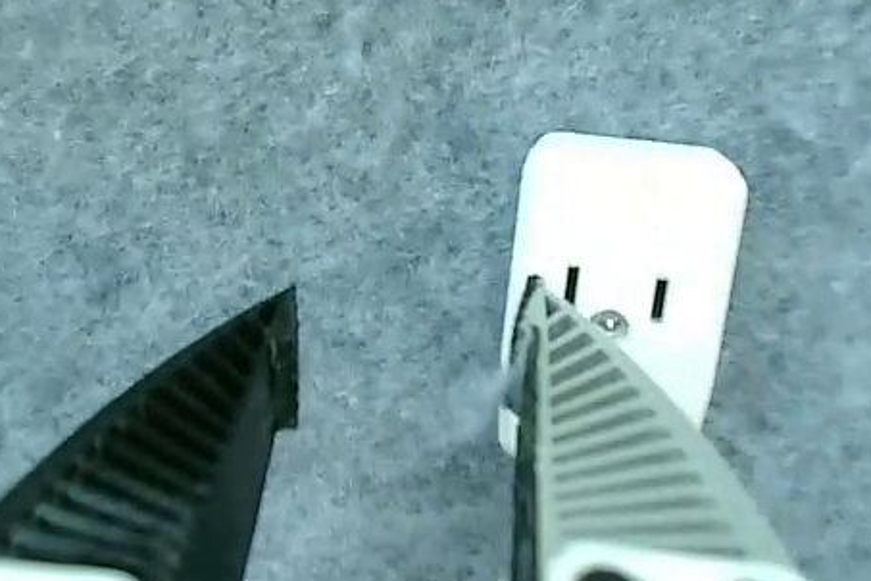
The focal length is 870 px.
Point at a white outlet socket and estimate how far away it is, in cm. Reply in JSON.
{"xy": [633, 243], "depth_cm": 13.5}
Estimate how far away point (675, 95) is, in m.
0.136
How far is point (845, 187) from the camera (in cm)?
13.7
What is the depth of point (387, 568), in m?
0.158
